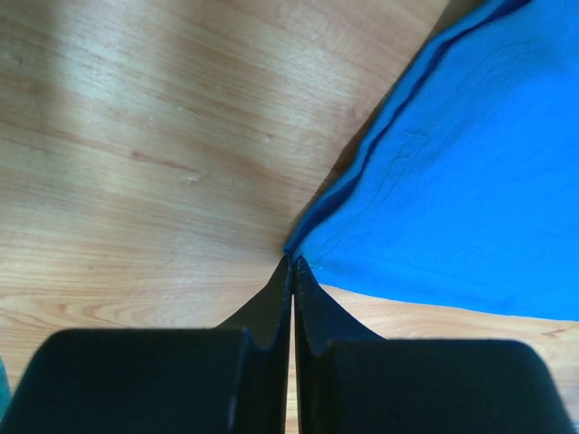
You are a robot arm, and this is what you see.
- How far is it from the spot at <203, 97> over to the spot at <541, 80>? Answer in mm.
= 112
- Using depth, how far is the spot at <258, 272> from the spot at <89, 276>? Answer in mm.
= 66
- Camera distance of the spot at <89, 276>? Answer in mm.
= 135
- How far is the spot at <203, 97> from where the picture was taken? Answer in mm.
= 99
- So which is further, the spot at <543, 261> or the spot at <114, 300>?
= spot at <543, 261>
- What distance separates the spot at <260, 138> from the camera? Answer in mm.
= 112
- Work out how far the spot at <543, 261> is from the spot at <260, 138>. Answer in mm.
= 188
